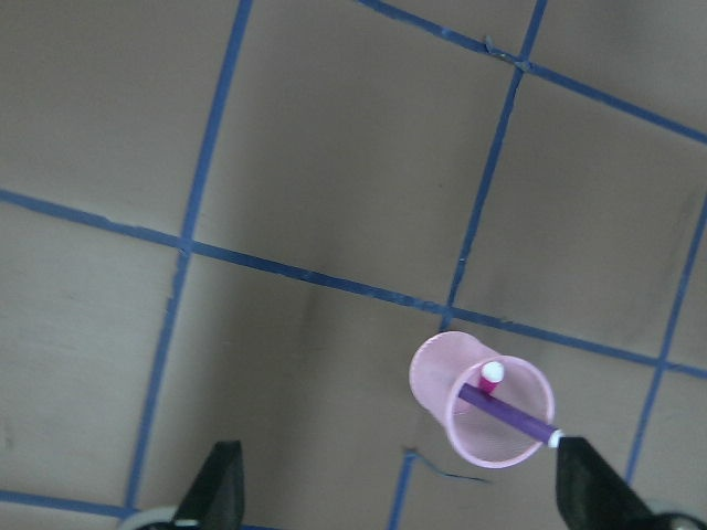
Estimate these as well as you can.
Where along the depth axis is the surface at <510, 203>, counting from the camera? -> Roughly 484 millimeters from the viewpoint.
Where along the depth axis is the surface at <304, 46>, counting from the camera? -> Roughly 429 millimeters from the viewpoint.
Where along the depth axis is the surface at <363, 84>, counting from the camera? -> Roughly 443 millimeters from the viewpoint.
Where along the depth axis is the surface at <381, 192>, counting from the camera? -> Roughly 458 millimeters from the viewpoint.
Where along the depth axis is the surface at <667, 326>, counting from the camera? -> Roughly 536 millimeters from the viewpoint.
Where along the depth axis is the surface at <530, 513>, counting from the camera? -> Roughly 528 millimeters from the viewpoint.
